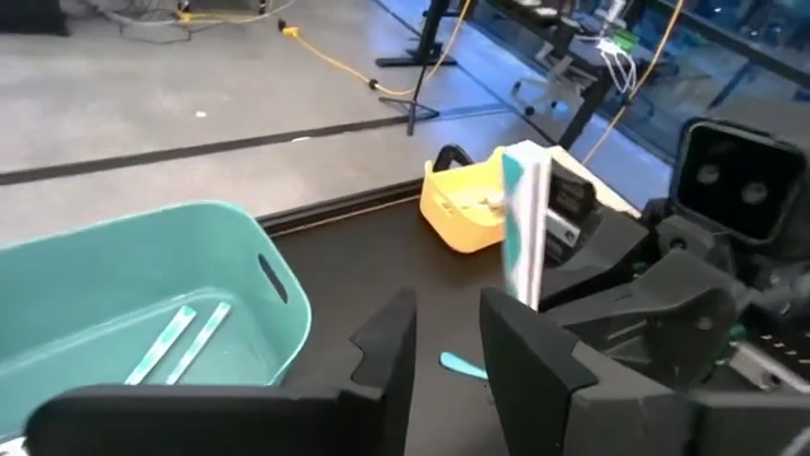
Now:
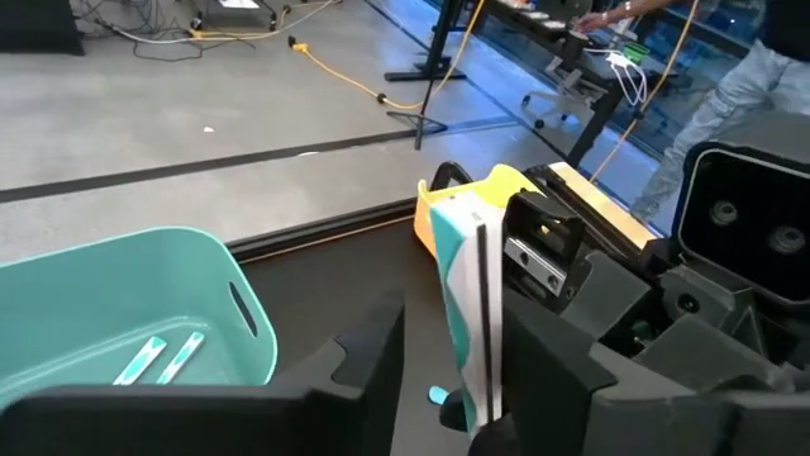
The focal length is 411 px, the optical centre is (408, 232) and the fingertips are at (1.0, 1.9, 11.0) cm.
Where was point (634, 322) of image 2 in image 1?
[635, 262]
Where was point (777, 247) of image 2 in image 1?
[747, 199]
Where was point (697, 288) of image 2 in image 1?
[685, 232]
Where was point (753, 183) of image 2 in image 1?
[731, 149]
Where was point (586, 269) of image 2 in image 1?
[597, 221]
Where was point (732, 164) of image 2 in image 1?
[715, 134]
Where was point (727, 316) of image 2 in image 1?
[707, 251]
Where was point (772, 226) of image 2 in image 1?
[744, 182]
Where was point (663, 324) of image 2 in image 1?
[656, 260]
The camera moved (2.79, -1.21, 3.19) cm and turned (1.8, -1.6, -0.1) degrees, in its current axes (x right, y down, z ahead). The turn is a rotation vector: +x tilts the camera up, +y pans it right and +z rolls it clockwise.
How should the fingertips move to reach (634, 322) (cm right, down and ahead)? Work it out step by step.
In image 1: (635, 262)
Lens distortion: small
With the camera's turn undone = (635, 262) rotated by (-1.8, 1.6, 0.1) degrees = (651, 276)
Parallax in y = 276 - 322 = -46 px
Pixels from centre = 276 - 232 = 44 px
Depth = (focal length * move down - pixels from centre * move ahead) / parallax = (411 * (-1.21) - 44 * 3.19) / (-46) = (-497.31 - 140.36) / (-46) = -637.67 / (-46) = 13.9 cm
Right of the camera = (x - centre x) * depth / focal length = (634 - 408) * 13.9 / 411 = 7.6 cm
Down from the camera = (y - centre y) * depth / focal length = (322 - 232) * 13.9 / 411 = 3.0 cm
From the fingertips = (right, down, depth) - fingertips = (7.6, 3.0, 13.9) - (1.0, 1.9, 11.0) = (6.6, 1.1, 2.9) cm
Between the fingers? no
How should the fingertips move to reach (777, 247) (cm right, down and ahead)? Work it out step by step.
In image 1: (747, 199)
Lens distortion: small
With the camera's turn undone = (747, 199) rotated by (-1.8, 1.6, 0.1) degrees = (766, 212)
Parallax in y = 212 - 247 = -35 px
Pixels from centre = 212 - 232 = -20 px
Depth = (focal length * move down - pixels from centre * move ahead) / parallax = (411 * (-1.21) - (-20) * 3.19) / (-35) = (-497.31 - (-63.8)) / (-35) = -433.51 / (-35) = 12.4 cm
Right of the camera ≈ 11.3 cm
Down from the camera ≈ 0.5 cm
From the fingertips = (right, down, depth) - fingertips = (11.3, 0.5, 12.4) - (1.0, 1.9, 11.0) = (10.3, -1.4, 1.4) cm
Between the fingers? no
